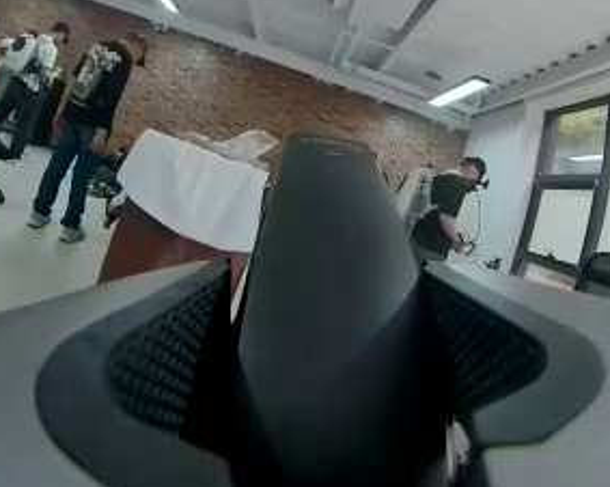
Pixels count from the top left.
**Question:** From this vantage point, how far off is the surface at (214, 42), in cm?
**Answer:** That's 373.2 centimetres.

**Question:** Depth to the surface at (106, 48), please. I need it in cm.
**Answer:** Maybe 182.1 centimetres.

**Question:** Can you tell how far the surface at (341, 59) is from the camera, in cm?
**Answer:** That's 347.6 centimetres.

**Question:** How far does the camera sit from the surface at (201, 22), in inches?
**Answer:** 143.0 inches, roughly.

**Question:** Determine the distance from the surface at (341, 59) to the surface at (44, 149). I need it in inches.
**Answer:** About 163.8 inches apart.

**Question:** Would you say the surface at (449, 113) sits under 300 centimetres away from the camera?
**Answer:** no

